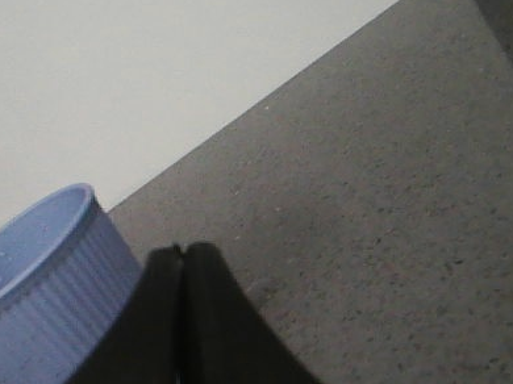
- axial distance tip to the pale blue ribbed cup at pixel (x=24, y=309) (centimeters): 9.8
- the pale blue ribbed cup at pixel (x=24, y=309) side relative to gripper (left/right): left
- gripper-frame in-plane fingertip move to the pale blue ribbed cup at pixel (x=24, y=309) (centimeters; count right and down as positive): (-6.0, 7.8)
